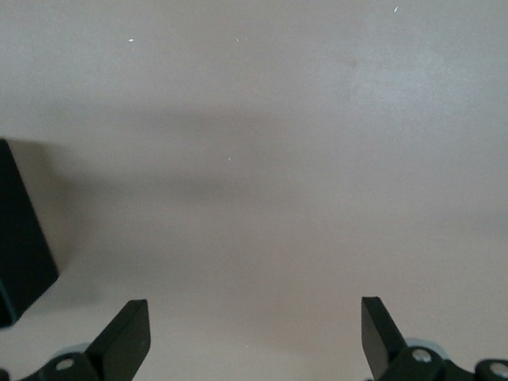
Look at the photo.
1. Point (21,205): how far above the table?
Its height is 2 cm.
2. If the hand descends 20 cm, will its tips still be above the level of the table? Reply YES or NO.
YES.
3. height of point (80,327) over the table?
Its height is 0 cm.
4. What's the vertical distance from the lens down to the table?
It's 48 cm up.
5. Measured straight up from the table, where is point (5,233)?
Its height is 6 cm.
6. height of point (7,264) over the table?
Its height is 8 cm.
